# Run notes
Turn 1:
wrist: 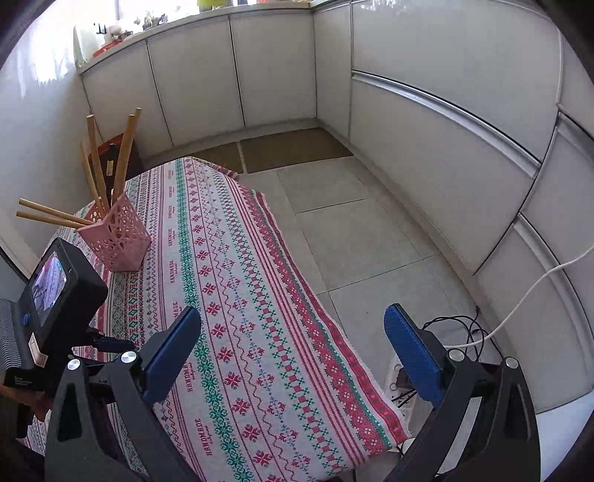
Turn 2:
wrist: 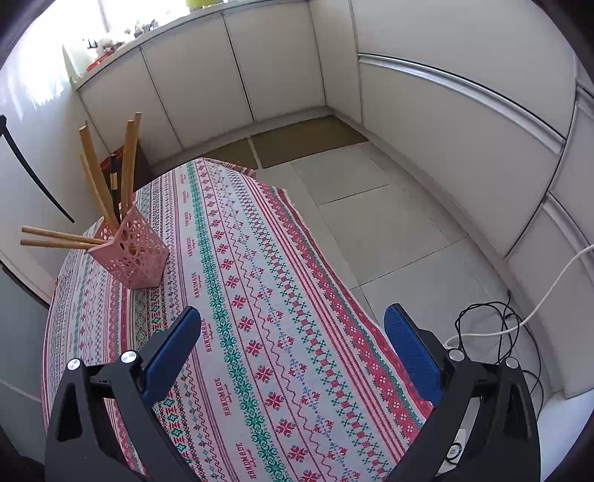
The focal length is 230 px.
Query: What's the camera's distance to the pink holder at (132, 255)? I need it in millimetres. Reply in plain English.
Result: 238 mm or so.
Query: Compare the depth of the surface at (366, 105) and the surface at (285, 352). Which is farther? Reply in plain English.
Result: Farther: the surface at (366, 105)
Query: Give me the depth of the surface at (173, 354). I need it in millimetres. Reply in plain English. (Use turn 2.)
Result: Looks like 77 mm.
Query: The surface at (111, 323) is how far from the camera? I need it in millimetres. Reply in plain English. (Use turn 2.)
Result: It's about 257 mm away.
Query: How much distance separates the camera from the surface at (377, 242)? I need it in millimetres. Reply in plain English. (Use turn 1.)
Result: Depth: 647 mm.
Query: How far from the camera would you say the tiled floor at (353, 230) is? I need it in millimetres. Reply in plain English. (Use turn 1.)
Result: Estimated at 682 mm.
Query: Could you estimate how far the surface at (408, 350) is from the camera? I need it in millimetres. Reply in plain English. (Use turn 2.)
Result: Estimated at 82 mm.
